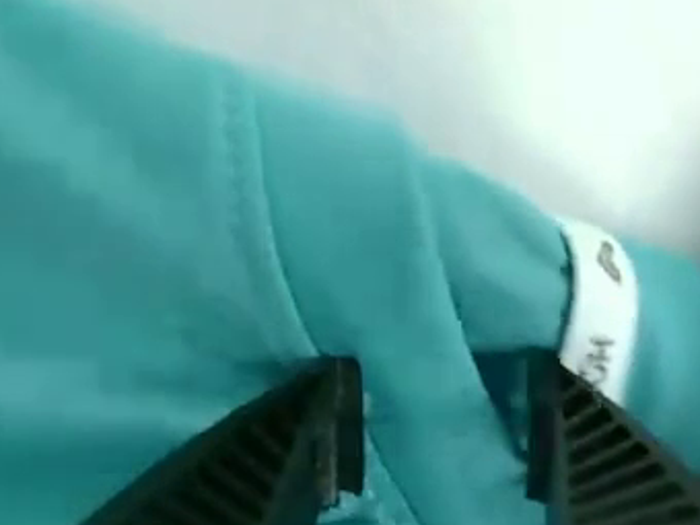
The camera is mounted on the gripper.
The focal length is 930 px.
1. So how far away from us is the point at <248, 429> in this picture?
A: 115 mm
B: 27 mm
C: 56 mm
A
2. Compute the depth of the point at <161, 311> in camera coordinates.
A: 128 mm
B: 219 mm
A
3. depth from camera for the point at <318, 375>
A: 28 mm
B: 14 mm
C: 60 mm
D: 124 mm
D
